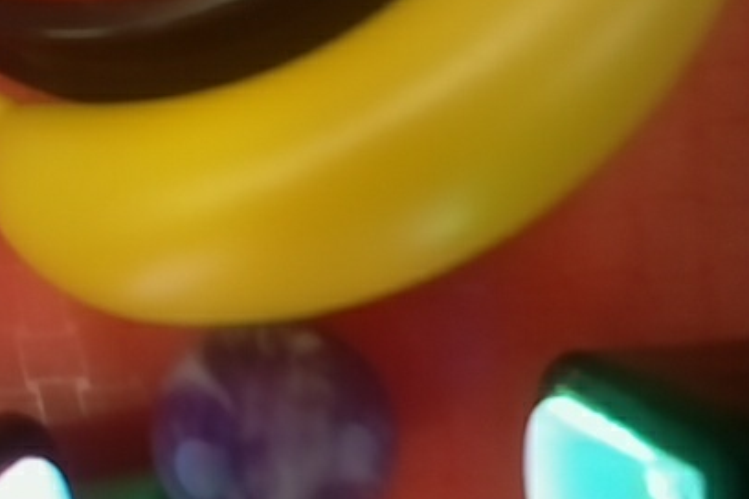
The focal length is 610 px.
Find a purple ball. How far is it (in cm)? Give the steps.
Pixel: (270, 441)
Edge pixels: (153, 446), (395, 446)
Size in pixels = 395 - 153 = 242 px
Actual size ~ 2.5 cm
Depth = focal length * actual size / size in pixels = 610 * 2.5 / 242 = 6.3 cm
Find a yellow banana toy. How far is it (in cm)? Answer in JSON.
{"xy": [371, 134], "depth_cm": 5.3}
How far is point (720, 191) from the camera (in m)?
0.070
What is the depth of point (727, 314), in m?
0.071
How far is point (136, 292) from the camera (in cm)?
6.0
